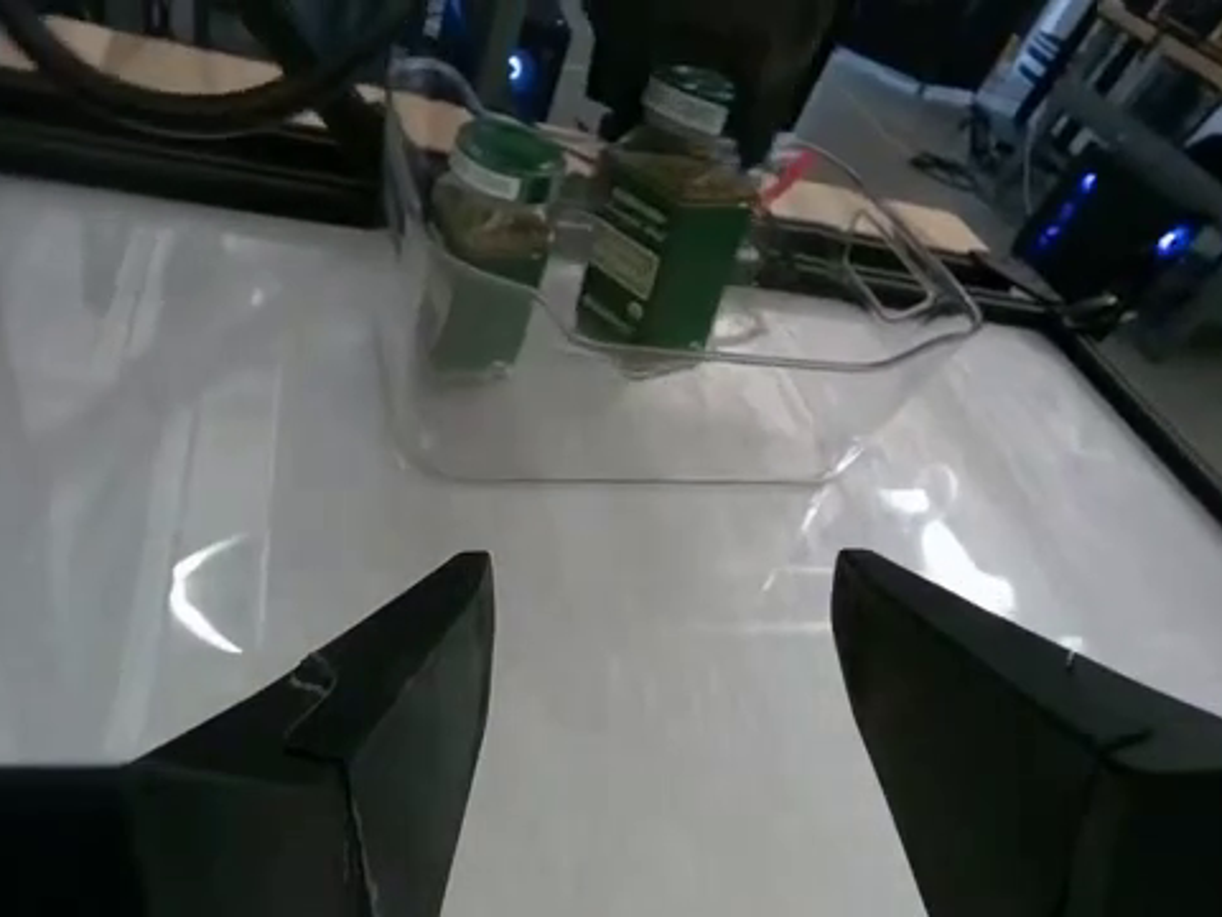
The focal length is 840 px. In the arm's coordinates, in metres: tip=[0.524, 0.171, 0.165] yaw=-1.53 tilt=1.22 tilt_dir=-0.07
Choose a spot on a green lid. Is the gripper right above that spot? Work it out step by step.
Green lid: pixel (510, 154)
Spot straight below the gripper: below the image
Gap right in the image ≈ -0.034 m
Gap up in the image ≈ 0.244 m
Image right, in the arm's axes = (cos(yaw), sin(yaw)) = (cos(-1.53), sin(-1.53)) = (0.041, -0.999)
Image up, in the arm's axes = (-sin(yaw), cos(yaw)) = (0.999, 0.041)
Move = gap right × image right + gap up × image up = -0.034 × (0.041, -0.999) + 0.244 × (0.999, 0.041) = (0.242, 0.044) m
New position = tip + move = (0.524, 0.171) + (0.242, 0.044) = (0.766, 0.215) m
Length of the move = √(0.242² + 0.044²) = 0.246 m
Lined up (within 0.02 m)? 0.246 ≥ 0.02, so no
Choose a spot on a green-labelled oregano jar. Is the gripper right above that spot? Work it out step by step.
Green-labelled oregano jar: pixel (668, 230)
Spot straight below the gripper: below the image
Gap right in the image ≈ 0.024 m
Gap up in the image ≈ 0.200 m
Image right, in the arm's axes = (cos(yaw), sin(yaw)) = (cos(-1.53), sin(-1.53)) = (0.041, -0.999)
Image up, in the arm's axes = (-sin(yaw), cos(yaw)) = (0.999, 0.041)
Move = gap right × image right + gap up × image up = 0.024 × (0.041, -0.999) + 0.200 × (0.999, 0.041) = (0.201, -0.016) m
New position = tip + move = (0.524, 0.171) + (0.201, -0.016) = (0.725, 0.155) m
Length of the move = √(0.201² + (-0.016)²) = 0.202 m
Lined up (within 0.02 m)? 0.202 ≥ 0.02, so no
